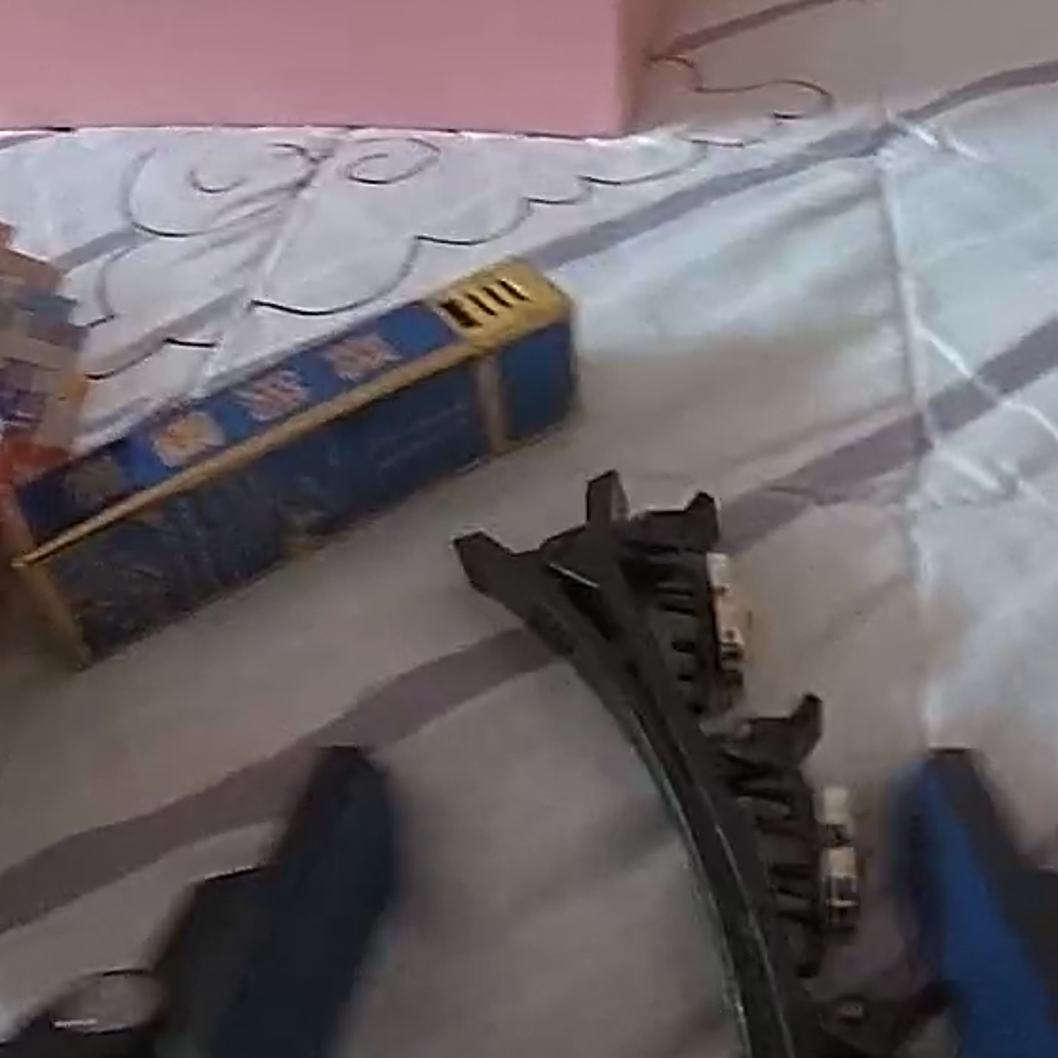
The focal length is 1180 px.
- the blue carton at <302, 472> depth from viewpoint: 14 cm
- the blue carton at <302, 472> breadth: 2 cm
